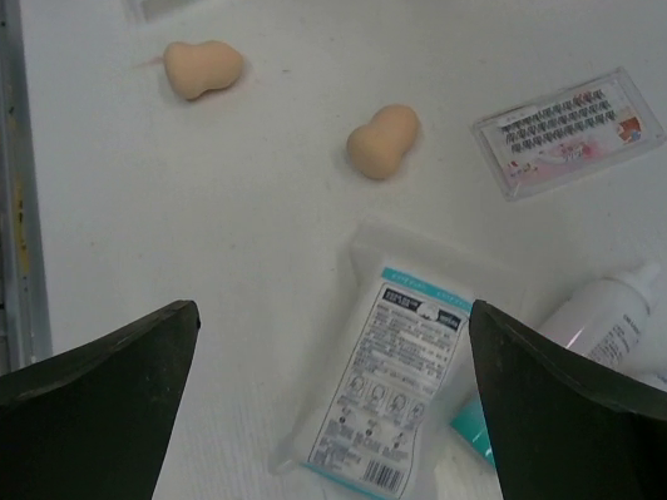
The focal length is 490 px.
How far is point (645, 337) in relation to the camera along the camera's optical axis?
0.985 feet

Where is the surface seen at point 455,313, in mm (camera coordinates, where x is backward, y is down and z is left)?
(-277, 36, -70)

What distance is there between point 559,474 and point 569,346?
202 mm

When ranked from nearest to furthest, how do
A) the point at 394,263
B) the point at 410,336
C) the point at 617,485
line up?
the point at 617,485 → the point at 410,336 → the point at 394,263

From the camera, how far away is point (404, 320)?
27.4cm

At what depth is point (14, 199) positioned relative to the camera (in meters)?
0.382

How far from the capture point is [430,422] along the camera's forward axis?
0.267m

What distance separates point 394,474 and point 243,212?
199 mm

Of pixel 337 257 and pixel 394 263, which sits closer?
pixel 394 263

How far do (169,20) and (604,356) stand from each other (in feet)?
1.325

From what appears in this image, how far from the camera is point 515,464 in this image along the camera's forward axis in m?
0.107

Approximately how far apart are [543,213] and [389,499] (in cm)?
20.8

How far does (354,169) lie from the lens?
1.160 ft

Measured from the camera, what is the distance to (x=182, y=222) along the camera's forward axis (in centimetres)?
35.5

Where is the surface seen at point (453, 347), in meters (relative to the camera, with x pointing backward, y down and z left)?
(-0.274, 0.055, -0.068)

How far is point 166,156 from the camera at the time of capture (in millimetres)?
372

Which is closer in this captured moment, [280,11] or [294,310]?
[294,310]

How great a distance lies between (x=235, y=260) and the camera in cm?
34.2

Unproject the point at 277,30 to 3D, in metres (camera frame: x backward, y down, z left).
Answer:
(-0.396, -0.175, 0.044)

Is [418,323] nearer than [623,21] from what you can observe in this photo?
Yes

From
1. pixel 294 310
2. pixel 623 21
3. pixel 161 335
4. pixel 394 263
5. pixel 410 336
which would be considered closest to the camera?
pixel 161 335

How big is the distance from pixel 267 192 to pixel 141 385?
0.826ft

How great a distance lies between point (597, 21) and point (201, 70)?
30.2 cm
